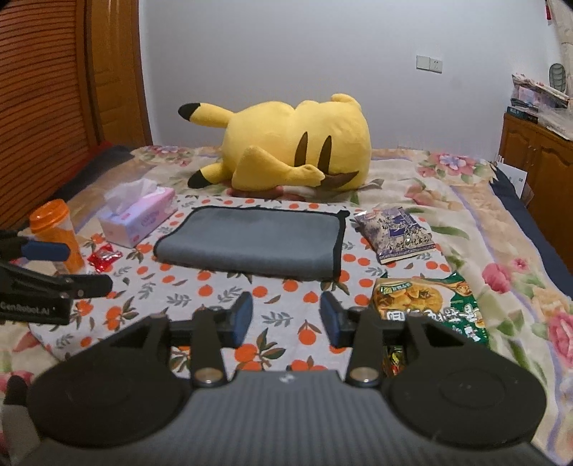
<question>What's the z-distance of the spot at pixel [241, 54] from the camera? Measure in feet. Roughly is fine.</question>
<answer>5 feet</answer>
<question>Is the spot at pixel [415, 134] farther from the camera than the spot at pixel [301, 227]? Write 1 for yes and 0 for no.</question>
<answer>1</answer>
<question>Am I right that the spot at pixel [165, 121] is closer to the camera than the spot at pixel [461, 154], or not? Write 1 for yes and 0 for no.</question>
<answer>0</answer>
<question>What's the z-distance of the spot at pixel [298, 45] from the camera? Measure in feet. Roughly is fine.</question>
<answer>4 feet</answer>
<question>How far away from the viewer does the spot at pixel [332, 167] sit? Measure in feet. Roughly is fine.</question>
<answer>2 feet</answer>
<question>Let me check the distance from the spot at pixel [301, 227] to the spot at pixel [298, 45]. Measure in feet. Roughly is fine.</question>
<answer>5 feet</answer>
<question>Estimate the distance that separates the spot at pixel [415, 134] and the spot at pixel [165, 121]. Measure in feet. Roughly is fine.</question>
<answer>6 feet</answer>
